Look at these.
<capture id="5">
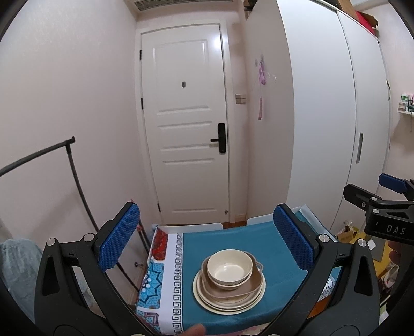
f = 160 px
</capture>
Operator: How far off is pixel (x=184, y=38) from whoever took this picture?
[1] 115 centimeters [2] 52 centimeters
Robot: [1]
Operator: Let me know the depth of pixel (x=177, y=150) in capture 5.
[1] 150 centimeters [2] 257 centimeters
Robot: [1]
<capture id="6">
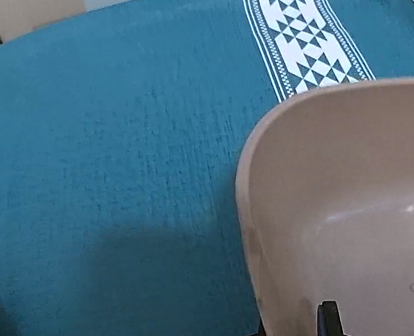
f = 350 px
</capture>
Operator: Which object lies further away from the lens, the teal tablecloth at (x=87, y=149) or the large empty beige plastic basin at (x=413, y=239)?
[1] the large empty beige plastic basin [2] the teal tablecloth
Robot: [2]
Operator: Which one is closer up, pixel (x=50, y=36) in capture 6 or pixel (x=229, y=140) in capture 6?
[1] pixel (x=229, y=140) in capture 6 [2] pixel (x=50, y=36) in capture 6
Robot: [1]
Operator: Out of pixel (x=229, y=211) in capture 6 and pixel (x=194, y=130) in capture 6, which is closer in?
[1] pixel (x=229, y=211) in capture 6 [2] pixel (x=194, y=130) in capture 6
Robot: [1]
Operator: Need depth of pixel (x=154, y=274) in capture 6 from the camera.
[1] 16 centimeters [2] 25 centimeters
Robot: [1]
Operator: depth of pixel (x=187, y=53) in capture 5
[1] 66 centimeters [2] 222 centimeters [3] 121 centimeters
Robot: [3]
